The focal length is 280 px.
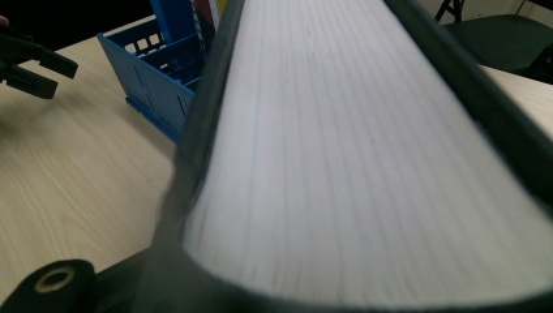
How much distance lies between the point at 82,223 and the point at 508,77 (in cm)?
55.6

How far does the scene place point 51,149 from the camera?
1.111 feet

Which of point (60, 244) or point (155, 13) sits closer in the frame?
point (60, 244)

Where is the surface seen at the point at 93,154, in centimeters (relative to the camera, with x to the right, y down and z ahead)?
(-21.4, -0.2, 32.9)

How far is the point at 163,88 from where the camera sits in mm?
273

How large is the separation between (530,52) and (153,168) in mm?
1247

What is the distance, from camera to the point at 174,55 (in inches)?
12.71

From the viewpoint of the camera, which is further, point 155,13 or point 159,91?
point 155,13

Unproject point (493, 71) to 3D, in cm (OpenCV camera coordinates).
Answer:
(31.8, -12.4, 41.1)

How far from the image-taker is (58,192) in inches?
11.56

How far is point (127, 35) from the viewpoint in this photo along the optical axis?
1.159ft

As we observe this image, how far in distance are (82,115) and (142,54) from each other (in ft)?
0.383

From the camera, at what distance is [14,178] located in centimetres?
31.0

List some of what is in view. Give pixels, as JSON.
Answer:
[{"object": "rack", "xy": [162, 72]}]

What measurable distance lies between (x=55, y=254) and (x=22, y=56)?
26.7cm

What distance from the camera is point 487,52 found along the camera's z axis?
0.974 meters

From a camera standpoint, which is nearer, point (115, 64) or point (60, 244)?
point (60, 244)

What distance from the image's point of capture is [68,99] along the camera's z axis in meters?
0.409
